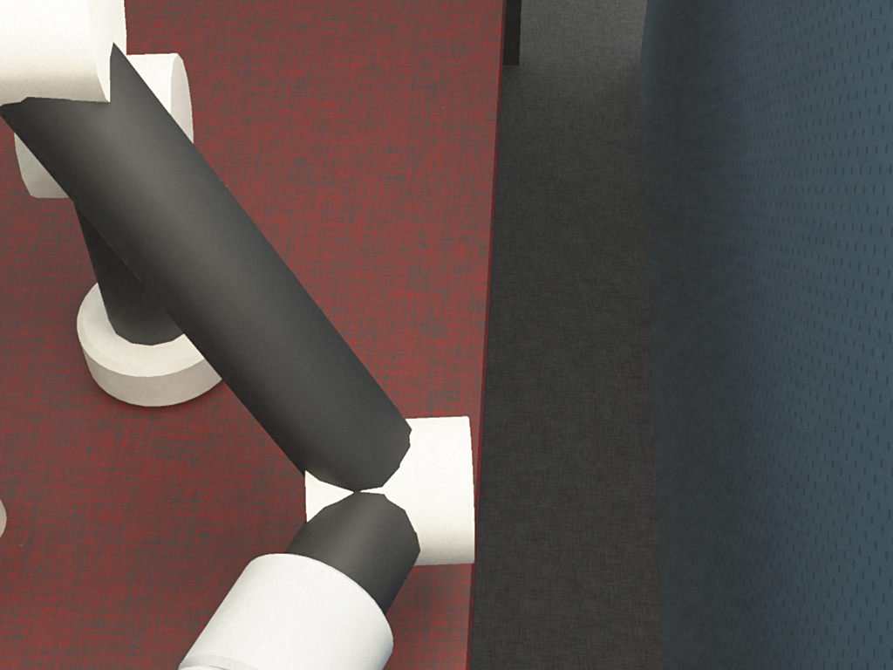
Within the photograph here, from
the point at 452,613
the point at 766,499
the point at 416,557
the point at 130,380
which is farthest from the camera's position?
the point at 766,499

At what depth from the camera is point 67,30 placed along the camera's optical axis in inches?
19.68

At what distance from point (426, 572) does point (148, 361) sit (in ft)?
0.62

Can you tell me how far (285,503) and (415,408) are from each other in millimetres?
92

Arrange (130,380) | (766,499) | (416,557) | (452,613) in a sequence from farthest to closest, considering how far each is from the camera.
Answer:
(766,499) > (130,380) > (452,613) > (416,557)

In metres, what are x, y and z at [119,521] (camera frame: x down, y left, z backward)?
(0.098, 0.172, -0.755)

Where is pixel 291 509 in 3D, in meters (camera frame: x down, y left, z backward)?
(0.092, 0.082, -0.758)

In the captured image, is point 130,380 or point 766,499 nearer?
point 130,380

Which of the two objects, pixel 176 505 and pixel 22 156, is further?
pixel 176 505

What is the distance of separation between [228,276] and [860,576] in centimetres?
34.7

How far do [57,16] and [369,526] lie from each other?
0.799 ft

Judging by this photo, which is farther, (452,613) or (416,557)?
(452,613)

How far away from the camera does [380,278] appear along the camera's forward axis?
861 mm

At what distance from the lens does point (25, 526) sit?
753mm

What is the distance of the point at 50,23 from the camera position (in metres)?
0.50

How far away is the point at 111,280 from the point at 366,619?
0.26 metres

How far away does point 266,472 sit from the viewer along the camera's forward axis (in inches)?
30.46

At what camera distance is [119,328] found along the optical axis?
2.564ft

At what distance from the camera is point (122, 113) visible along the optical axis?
20.98 inches

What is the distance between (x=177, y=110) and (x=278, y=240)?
207mm

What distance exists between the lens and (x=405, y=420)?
2.119 feet

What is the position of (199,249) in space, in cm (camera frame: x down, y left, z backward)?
(-3.3, 9.6, -55.8)

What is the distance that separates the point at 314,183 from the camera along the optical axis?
91.2cm
